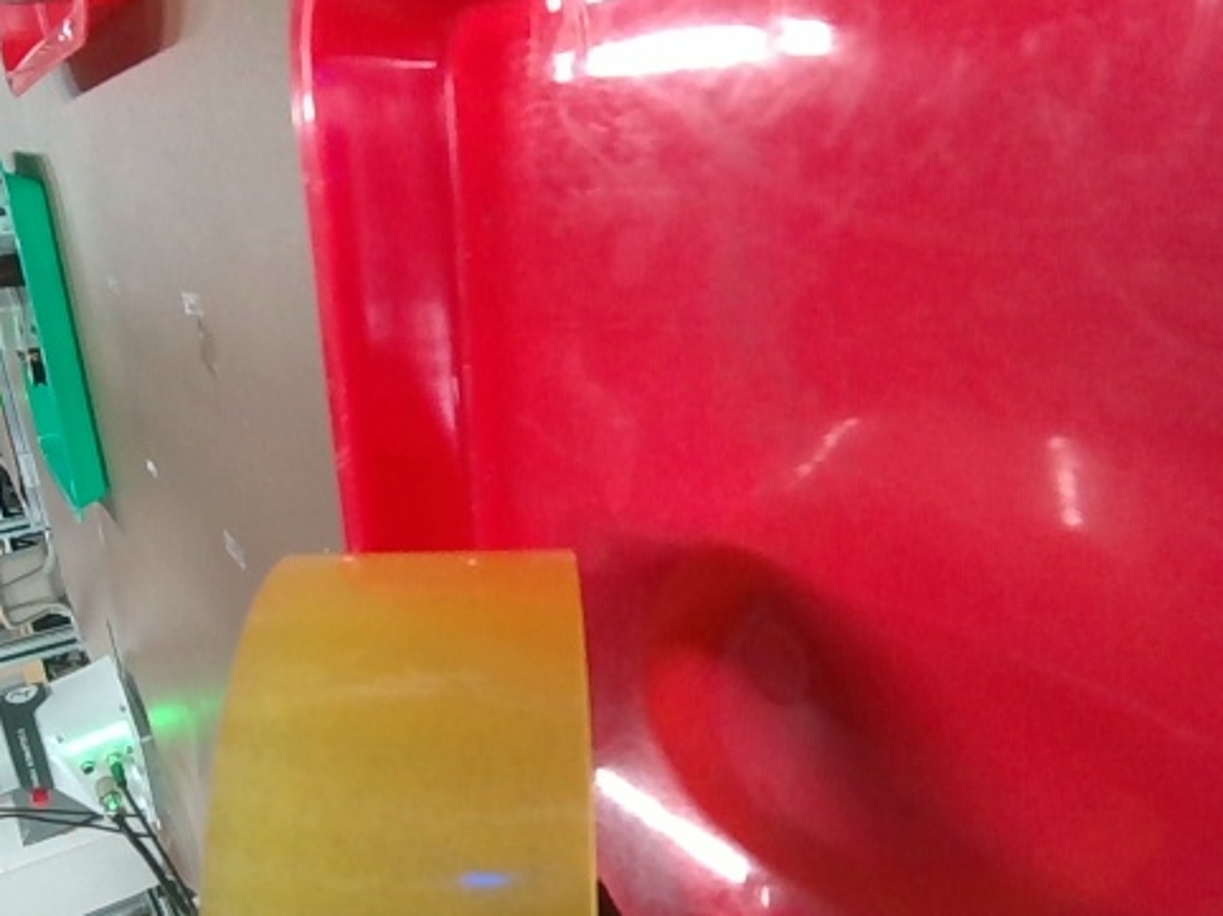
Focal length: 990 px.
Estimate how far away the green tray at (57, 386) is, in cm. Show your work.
True span ≈ 30.0 cm
Opposite edges: (10, 172), (85, 506)
Apparent span = √((85 - 10)² + (506 - 172)²) = 342 px
Distance = focal length · true span / apparent span = 990 · 30.0 / 342 = 86.8 cm
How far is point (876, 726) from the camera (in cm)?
16.0
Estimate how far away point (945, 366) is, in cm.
13.3
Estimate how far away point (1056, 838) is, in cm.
13.6
